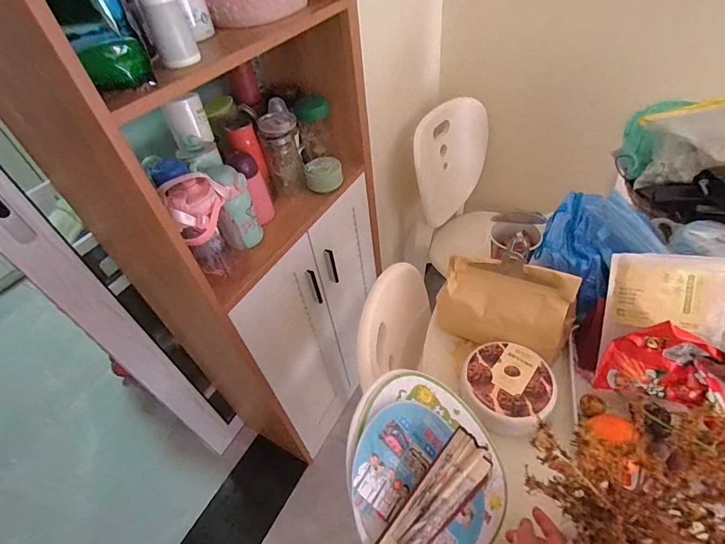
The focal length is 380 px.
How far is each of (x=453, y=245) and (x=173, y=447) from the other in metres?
1.207

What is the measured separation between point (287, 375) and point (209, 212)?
56.2cm

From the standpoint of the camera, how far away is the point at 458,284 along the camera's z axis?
0.676 m

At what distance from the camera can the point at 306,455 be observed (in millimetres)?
1205

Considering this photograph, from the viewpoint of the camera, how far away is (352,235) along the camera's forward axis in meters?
1.051

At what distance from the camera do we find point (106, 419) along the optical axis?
55.70 inches

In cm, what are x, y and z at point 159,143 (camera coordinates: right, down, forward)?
(-40.9, -25.9, 76.8)

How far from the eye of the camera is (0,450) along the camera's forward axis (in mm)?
1341

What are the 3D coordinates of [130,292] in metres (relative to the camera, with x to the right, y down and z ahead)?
(-0.527, 0.047, 0.863)

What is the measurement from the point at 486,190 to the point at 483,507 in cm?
142.0

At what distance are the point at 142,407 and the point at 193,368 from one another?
0.525m

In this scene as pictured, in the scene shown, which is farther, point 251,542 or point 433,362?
point 251,542

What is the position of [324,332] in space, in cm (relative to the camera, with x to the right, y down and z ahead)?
(-10.6, 17.0, 106.9)

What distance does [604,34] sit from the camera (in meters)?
1.255

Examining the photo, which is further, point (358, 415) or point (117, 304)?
point (117, 304)

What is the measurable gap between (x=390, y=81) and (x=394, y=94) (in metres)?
0.041

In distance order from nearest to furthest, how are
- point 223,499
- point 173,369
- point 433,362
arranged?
point 433,362, point 173,369, point 223,499

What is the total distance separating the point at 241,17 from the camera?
2.107 ft

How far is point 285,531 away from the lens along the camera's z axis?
3.698ft

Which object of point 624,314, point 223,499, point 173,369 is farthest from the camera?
point 223,499

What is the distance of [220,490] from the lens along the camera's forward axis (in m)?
1.205

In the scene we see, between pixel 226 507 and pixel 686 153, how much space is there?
147.3 centimetres

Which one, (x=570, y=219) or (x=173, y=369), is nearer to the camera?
(x=570, y=219)
